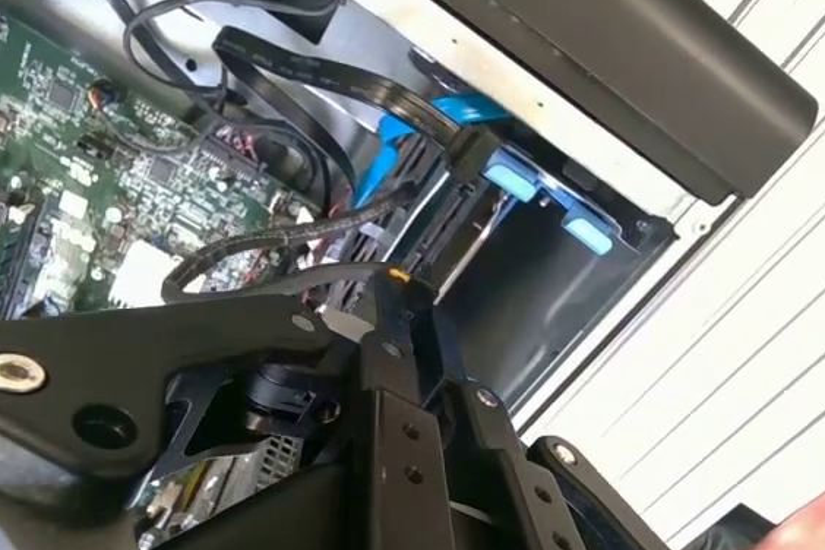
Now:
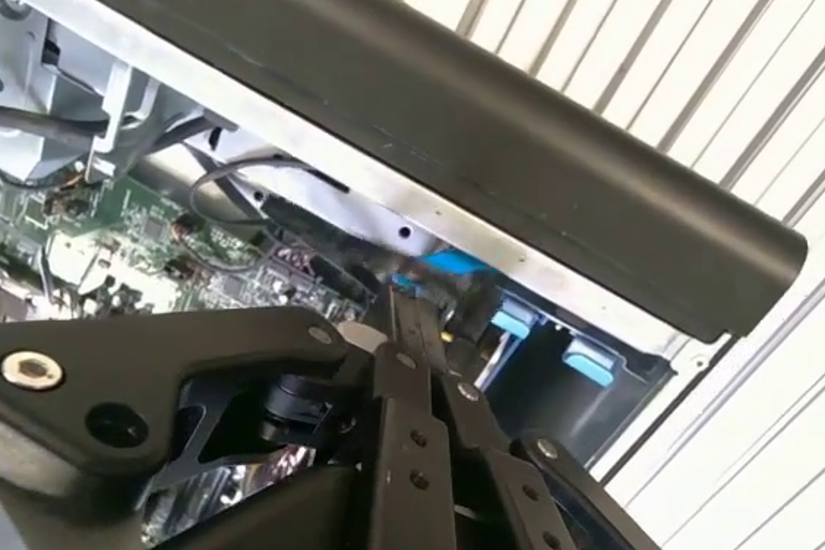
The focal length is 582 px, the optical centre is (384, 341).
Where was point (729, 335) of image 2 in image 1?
[734, 197]
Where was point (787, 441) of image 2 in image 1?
[706, 346]
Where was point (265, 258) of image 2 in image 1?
[201, 138]
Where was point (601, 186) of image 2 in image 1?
[634, 22]
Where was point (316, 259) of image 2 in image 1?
[262, 141]
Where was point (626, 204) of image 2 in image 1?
[657, 45]
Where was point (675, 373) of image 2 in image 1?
[676, 238]
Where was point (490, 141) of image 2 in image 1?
out of view
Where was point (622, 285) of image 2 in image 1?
[640, 139]
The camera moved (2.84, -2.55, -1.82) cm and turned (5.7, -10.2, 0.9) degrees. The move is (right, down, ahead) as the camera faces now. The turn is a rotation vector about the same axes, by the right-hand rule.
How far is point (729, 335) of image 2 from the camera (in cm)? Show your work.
In image 1: (734, 197)
Lens distortion: small
With the camera's turn undone = (734, 197) rotated by (-5.7, 10.2, -0.9) degrees = (881, 235)
Shift in x = 881 - 729 = 152 px
Pixels from centre = 881 - 384 = 497 px
Depth = (focal length × move right - pixels from centre × move ahead) / shift = (582 × 2.84 - 497 × (-1.82)) / 152 = (1652.88 - (-904.54)) / 152 = 2557.42 / 152 = 16.8 cm
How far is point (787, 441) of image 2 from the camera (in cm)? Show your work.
In image 1: (706, 346)
Lens distortion: small
With the camera's turn undone = (706, 346) rotated by (-5.7, 10.2, -0.9) degrees = (861, 402)
Shift in x = 861 - 787 = 74 px
Pixels from centre = 861 - 384 = 477 px
Depth = (focal length × move right - pixels from centre × move ahead) / shift = (582 × 2.84 - 477 × (-1.82)) / 74 = (1652.88 - (-868.14)) / 74 = 2521.02 / 74 = 34.1 cm
